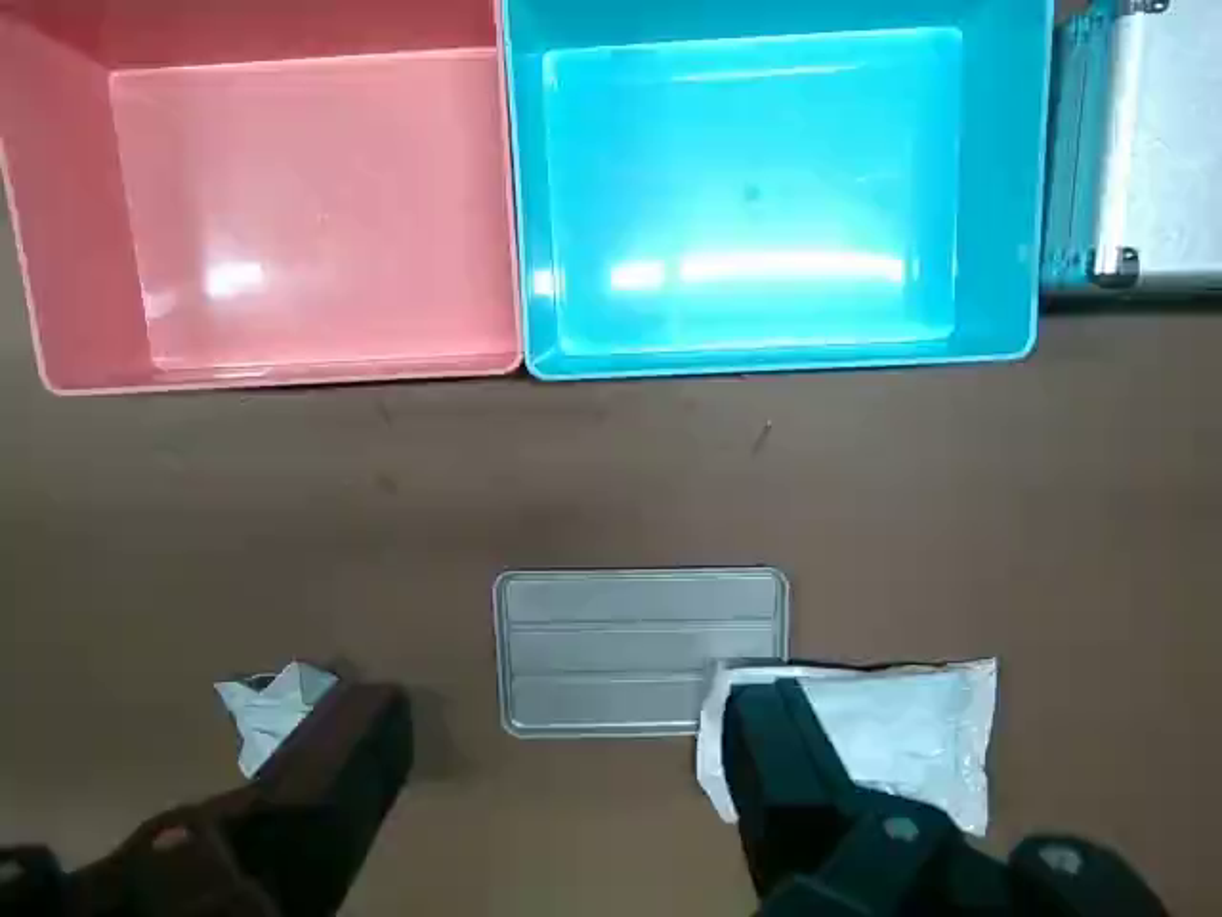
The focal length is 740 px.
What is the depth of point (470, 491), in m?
0.590
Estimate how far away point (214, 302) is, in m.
0.569
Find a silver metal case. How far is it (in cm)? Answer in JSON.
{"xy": [1142, 153], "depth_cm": 39.4}
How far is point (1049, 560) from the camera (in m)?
0.585
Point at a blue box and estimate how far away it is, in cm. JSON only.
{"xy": [755, 191], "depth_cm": 54.2}
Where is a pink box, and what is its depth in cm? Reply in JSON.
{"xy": [316, 211], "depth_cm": 55.4}
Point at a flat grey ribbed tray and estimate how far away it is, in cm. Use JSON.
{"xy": [640, 640], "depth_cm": 60.6}
